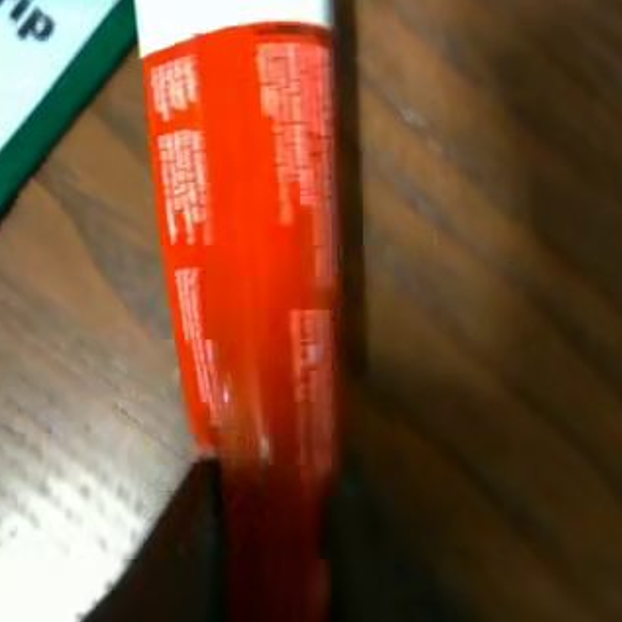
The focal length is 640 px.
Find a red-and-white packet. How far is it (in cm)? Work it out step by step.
Location: (242, 267)
Endpoints: (166, 287), (339, 278)
Apparent span = √((339 - 166)² + (287 - 278)²) = 173 px
Physical span ≈ 2.4 cm
Depth = focal length · physical span / apparent span = 640 · 2.4 / 173 = 8.9 cm
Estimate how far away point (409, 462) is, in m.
0.098
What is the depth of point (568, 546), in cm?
9.5
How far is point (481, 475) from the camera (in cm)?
9.7
